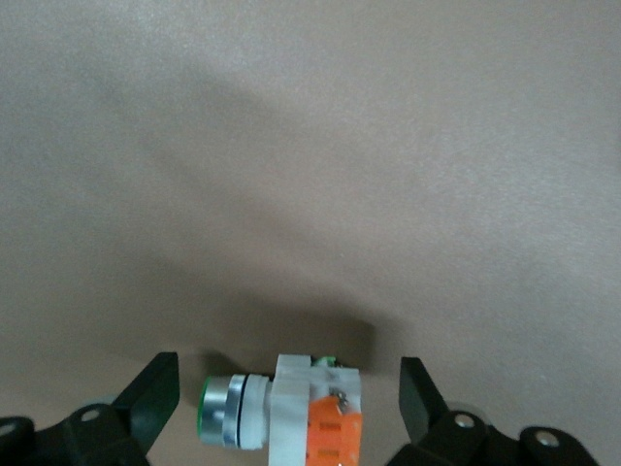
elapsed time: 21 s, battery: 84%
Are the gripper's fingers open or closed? Open
Which would the camera see as farther away: the point at (x=375, y=427) or the white-grey button seen at (x=291, y=414)? Tell me briefly. The point at (x=375, y=427), I'd say.
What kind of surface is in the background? A plain, greyish-beige surface
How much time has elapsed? The elapsed time is 21 seconds.
Find the distance between the point at (x=475, y=220) and the camera. Report lengths in inches. Tell me briefly. Somewhere near 5.7 inches.
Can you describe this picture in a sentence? A white and orange push-button part with a silver collar and a green end lies on a plain greyish-beige surface between two black gripper fingers.
